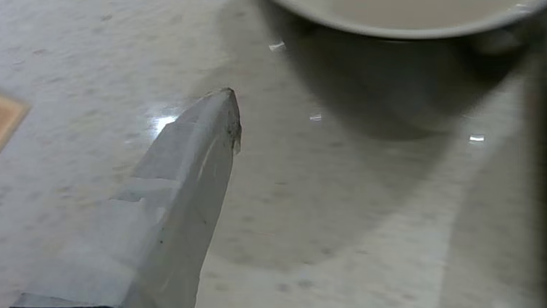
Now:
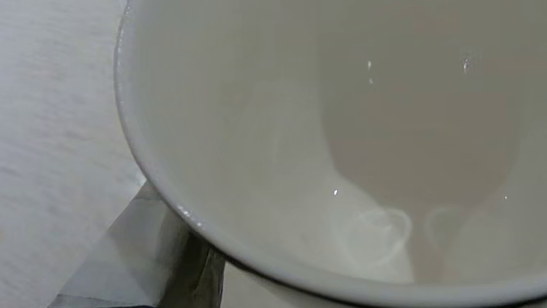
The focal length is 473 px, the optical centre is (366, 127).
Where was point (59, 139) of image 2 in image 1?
[92, 22]
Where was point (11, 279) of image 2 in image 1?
[50, 158]
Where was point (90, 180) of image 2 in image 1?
[126, 64]
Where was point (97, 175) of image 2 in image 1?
[133, 59]
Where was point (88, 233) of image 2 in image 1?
[126, 116]
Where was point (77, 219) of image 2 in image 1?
[114, 102]
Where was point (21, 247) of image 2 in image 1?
[58, 127]
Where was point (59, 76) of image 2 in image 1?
out of view
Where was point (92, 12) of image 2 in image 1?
out of view
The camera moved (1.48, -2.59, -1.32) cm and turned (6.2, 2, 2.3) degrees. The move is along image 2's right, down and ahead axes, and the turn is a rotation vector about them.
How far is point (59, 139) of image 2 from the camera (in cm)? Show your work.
In image 1: (92, 22)
Lens distortion: small
With the camera's turn undone = (92, 22) rotated by (-6.2, -2, -2.3) degrees = (71, 84)
Parallax in y = 84 - 139 = -55 px
Pixels from centre = 84 - 127 = -43 px
Depth = (focal length · move down - pixels from centre · move ahead) / parallax = (473 · (-2.59) - (-43) · (-1.32)) / (-55) = (-1225.07 - 56.76) / (-55) = -1281.83 / (-55) = 23.3 cm
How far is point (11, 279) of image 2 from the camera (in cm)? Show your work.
In image 1: (50, 158)
Lens distortion: small
With the camera's turn undone = (50, 158) rotated by (-6.2, -2, -2.3) degrees = (23, 225)
Parallax in y = 225 - 279 = -54 px
Pixels from centre = 225 - 127 = 98 px
Depth = (focal length · move down - pixels from centre · move ahead) / parallax = (473 · (-2.59) - 98 · (-1.32)) / (-54) = (-1225.07 - (-129.36)) / (-54) = -1095.71 / (-54) = 20.3 cm
